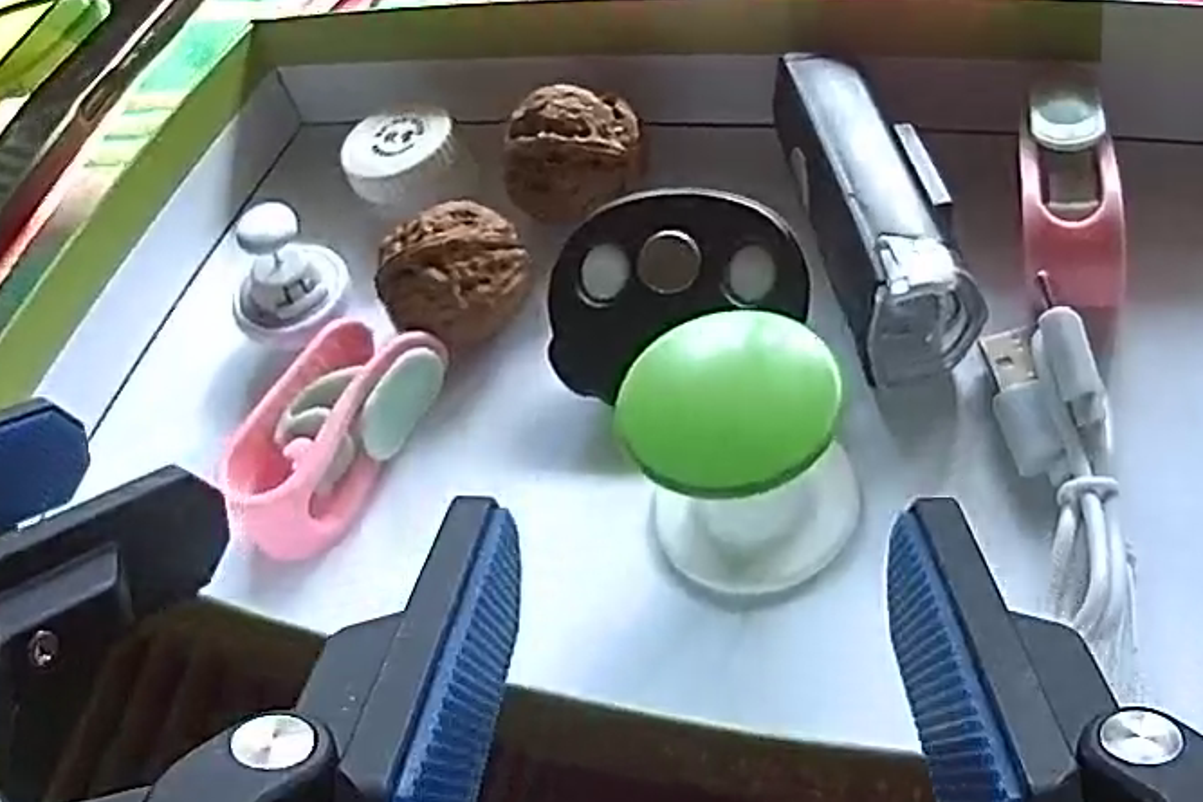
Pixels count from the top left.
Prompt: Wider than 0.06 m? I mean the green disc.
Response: no

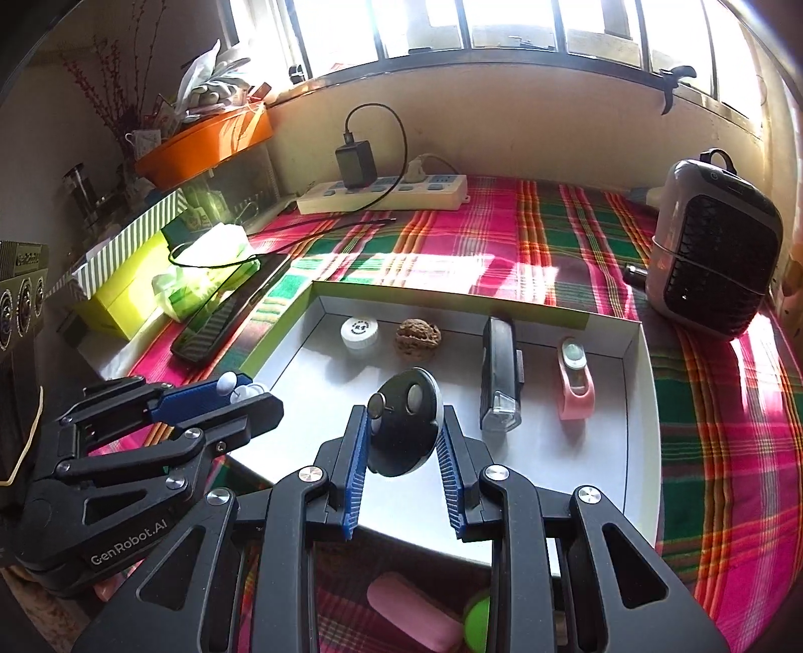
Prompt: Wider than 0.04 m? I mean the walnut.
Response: no

